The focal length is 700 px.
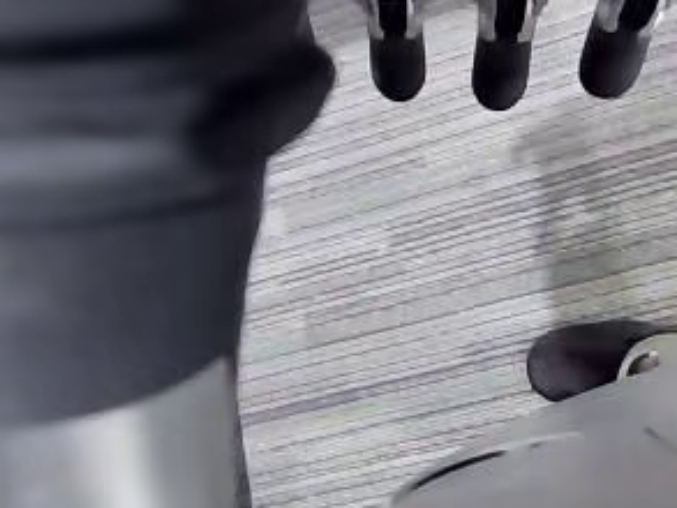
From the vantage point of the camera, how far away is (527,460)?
0.396ft

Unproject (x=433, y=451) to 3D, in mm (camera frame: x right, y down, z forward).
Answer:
(80, 164, 591)

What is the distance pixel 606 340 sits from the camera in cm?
54.0

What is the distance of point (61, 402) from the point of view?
0.219 feet

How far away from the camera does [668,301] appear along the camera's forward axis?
1.815ft

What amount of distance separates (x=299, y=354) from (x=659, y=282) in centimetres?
31.1

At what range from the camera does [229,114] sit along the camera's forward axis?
58mm

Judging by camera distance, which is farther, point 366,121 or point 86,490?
point 366,121

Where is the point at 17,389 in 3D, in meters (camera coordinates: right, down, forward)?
(-0.029, 0.012, 0.066)

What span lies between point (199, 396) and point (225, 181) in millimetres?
24

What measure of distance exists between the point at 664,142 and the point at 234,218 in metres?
0.580

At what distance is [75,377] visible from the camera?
0.066 metres

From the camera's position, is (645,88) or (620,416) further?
(645,88)

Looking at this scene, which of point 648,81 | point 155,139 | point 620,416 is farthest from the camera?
point 648,81

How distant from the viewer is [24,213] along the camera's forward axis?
57 mm

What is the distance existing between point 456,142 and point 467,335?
0.169m

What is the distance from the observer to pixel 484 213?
0.594 metres

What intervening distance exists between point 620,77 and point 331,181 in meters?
0.453

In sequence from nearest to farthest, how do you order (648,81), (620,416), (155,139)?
(155,139) → (620,416) → (648,81)

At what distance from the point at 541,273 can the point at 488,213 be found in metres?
0.067

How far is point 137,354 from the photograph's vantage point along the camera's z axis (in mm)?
67

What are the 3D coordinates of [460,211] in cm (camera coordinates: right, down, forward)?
(10.7, -3.8, 59.9)

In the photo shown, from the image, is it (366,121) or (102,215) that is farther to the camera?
(366,121)
